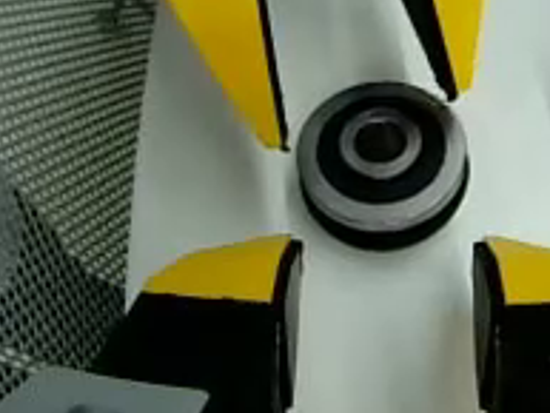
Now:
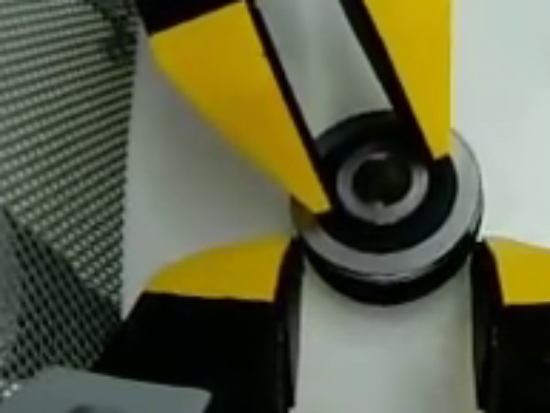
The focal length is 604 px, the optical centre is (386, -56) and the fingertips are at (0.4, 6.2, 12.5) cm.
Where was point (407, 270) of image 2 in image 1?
[397, 220]
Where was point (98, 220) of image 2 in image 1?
[91, 184]
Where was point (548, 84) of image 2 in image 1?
[534, 80]
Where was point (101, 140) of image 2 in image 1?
[98, 107]
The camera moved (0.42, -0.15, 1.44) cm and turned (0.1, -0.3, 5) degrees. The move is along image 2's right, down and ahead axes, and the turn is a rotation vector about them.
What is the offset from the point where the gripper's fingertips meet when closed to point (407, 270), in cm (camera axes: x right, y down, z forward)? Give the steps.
In image 1: (397, 220)
Lens distortion: too large to triangulate
Depth by eye ≈ 10.7 cm
Right of the camera ≈ 0.4 cm
Down from the camera ≈ 6.4 cm
From the fingertips = (right, down, depth) - fingertips = (0.4, 6.4, 10.7) - (0.4, 6.2, 12.5) = (0.0, 0.2, -1.8) cm
If I closed now, would that point be between the fingertips? yes
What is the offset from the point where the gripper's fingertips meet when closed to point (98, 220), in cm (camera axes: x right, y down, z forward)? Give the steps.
In image 1: (91, 184)
Lens distortion: too large to triangulate
Depth by eye ≈ 17.6 cm
Right of the camera ≈ -10.0 cm
Down from the camera ≈ 9.5 cm
From the fingertips = (right, down, depth) - fingertips = (-10.0, 9.5, 17.6) - (0.4, 6.2, 12.5) = (-10.4, 3.3, 5.1) cm
If I closed now, would that point be between the fingertips? no
